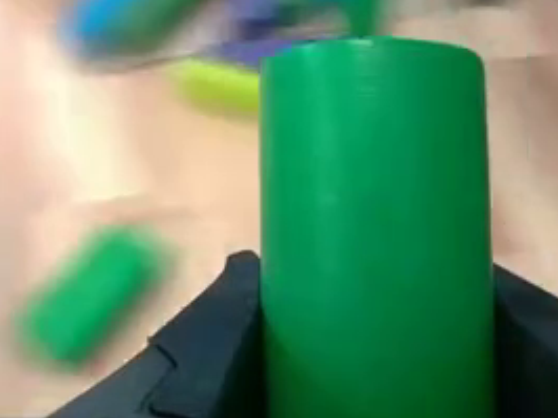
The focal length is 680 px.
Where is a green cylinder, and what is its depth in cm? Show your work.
Pixel: (372, 127)
Edges: (262, 292), (491, 290)
Size in the image = √((491 − 262)² + (292 − 290)²) = 229 px
Actual size ≈ 2.8 cm
Depth = focal length × actual size / size in the image = 680 × 2.8 / 229 = 8.3 cm
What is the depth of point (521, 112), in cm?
39.2
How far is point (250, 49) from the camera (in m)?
0.39
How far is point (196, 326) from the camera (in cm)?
7.8
